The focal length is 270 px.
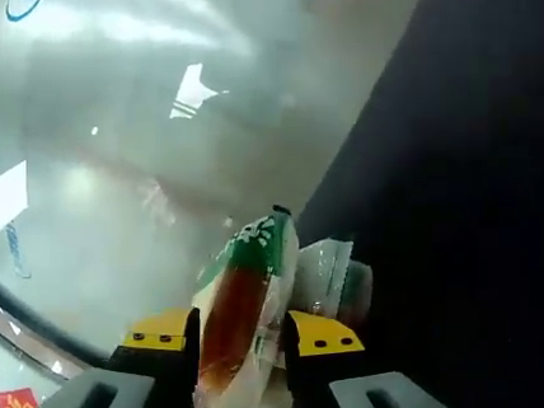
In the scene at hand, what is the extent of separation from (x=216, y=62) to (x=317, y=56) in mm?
120

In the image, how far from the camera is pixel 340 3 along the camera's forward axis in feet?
0.812

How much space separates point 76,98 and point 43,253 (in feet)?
1.258

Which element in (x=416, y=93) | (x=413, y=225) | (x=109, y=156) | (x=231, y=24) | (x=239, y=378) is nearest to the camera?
(x=239, y=378)

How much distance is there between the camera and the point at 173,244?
0.405 meters

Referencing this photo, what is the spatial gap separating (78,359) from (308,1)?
1.114m

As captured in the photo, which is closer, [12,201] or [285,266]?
[285,266]

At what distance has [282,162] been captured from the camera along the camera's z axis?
1.123 feet

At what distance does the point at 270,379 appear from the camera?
106mm

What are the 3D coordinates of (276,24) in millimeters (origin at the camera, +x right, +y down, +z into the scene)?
(11, -205, 259)

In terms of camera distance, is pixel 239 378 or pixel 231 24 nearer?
pixel 239 378

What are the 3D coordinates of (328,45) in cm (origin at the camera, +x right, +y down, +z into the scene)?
(7.3, -18.5, 27.3)

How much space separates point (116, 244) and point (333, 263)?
1.329 ft

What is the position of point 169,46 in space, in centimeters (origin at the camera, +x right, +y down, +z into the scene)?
(-11.8, -18.8, 26.2)

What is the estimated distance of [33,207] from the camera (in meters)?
0.368

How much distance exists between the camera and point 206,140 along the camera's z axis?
324mm

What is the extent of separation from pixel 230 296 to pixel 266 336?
0.024 metres

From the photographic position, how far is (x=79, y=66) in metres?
0.258

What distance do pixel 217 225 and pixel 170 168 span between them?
0.109 m

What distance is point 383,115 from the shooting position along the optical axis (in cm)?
24.3

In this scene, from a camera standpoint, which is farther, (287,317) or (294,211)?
(294,211)

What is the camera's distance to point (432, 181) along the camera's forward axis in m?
0.152

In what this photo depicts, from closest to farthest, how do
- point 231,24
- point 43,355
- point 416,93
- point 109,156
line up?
point 416,93 < point 231,24 < point 109,156 < point 43,355
